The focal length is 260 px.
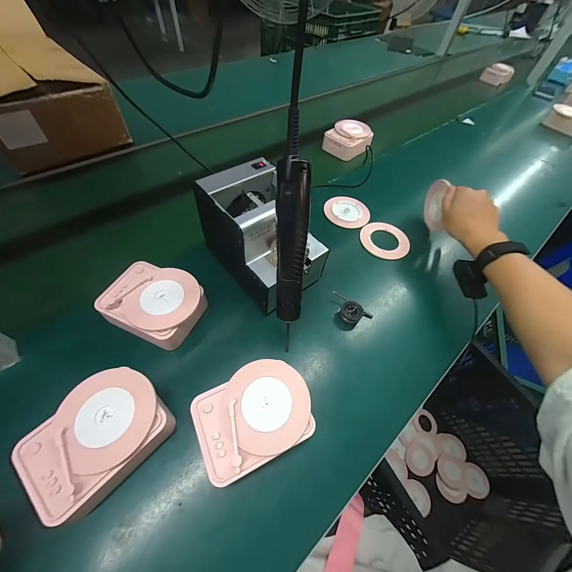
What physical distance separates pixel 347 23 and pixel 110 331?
1875 mm

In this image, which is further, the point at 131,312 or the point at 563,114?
the point at 563,114

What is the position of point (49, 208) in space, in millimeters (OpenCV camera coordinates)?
(-611, -199, 672)

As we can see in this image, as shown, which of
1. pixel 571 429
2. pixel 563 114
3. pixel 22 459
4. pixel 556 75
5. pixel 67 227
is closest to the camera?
pixel 571 429

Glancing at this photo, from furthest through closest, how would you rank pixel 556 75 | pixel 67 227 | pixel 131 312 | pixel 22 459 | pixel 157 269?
pixel 556 75
pixel 67 227
pixel 157 269
pixel 131 312
pixel 22 459

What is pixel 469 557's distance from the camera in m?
0.703

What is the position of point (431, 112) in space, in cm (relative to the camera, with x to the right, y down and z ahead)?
(63.9, -76.4, 114.4)

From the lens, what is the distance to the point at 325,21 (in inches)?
51.82

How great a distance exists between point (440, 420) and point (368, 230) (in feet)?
2.917

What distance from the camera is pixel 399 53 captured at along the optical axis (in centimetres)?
124.3

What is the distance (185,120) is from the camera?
1.032 m

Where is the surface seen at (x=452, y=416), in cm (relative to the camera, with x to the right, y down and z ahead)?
(62.7, 48.8, 97.6)

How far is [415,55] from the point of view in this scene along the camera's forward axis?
1.244 m

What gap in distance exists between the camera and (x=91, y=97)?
1.884ft

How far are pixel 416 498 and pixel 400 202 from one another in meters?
1.069

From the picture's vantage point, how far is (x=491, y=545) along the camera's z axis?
0.697 meters

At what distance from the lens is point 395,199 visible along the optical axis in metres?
1.109

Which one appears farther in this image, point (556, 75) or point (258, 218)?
point (556, 75)

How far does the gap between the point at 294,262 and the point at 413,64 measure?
1.516m

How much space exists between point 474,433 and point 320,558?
0.825m

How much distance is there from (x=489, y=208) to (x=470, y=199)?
0.116ft

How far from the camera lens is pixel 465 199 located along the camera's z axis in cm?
45.3

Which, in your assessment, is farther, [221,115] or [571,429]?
[221,115]
